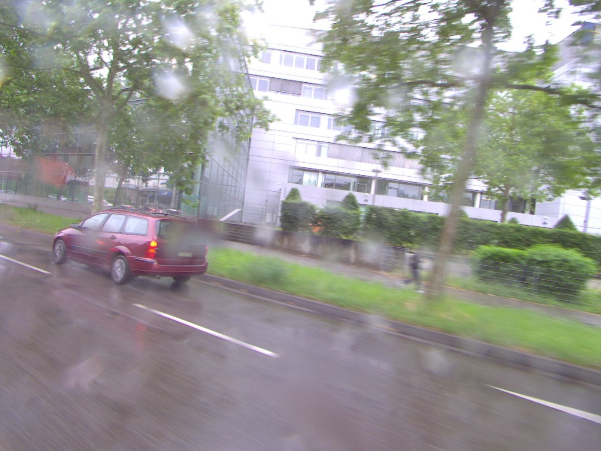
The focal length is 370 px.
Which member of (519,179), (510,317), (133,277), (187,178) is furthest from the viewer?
(519,179)

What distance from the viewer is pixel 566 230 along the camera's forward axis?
23.9m

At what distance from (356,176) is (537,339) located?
45.8m

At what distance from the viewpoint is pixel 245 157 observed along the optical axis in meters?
49.9

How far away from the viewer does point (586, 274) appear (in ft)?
44.9

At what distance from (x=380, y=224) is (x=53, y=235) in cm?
1439

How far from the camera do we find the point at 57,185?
172 ft

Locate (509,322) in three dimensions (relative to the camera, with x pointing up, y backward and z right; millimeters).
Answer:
(-1935, -7564, 4342)

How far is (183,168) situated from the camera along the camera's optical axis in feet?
50.3

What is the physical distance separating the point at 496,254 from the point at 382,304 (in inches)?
391

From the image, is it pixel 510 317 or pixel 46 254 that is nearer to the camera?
pixel 510 317

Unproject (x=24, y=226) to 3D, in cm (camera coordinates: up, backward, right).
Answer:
(-6, -1621, -1188)

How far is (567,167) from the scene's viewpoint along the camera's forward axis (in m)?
7.17

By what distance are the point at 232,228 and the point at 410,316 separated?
1967 cm

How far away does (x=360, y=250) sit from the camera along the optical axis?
19008 mm

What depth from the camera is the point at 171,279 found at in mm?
7004

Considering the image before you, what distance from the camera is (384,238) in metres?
19.0

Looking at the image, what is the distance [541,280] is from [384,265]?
21.3ft

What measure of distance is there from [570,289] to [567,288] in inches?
4.3

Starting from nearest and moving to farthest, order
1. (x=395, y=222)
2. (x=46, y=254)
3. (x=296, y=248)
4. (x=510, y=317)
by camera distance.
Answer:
(x=510, y=317), (x=46, y=254), (x=395, y=222), (x=296, y=248)

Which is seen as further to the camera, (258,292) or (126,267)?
(258,292)

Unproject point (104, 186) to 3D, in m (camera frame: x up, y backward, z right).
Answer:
(1.64, -16.67, -8.71)

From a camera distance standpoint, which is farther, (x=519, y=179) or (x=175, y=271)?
(x=519, y=179)
